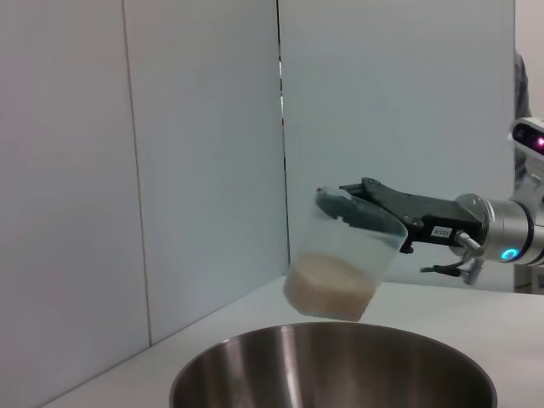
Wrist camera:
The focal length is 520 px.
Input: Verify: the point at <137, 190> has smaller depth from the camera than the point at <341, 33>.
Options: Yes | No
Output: Yes
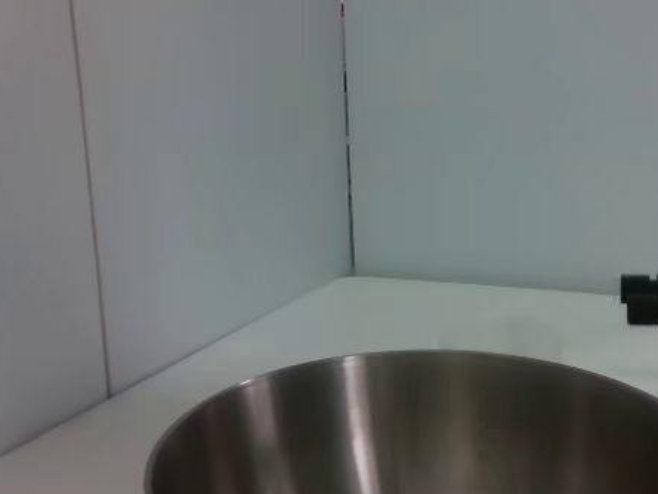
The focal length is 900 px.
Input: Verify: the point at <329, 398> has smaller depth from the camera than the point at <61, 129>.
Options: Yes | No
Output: Yes
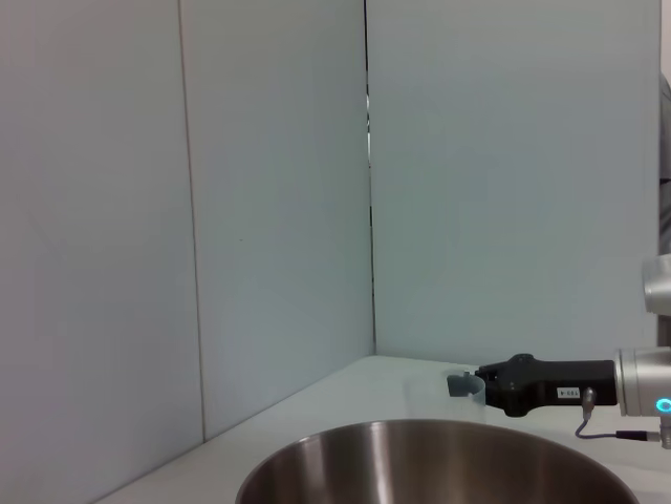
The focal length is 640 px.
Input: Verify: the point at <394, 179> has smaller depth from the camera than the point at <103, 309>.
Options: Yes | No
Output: No
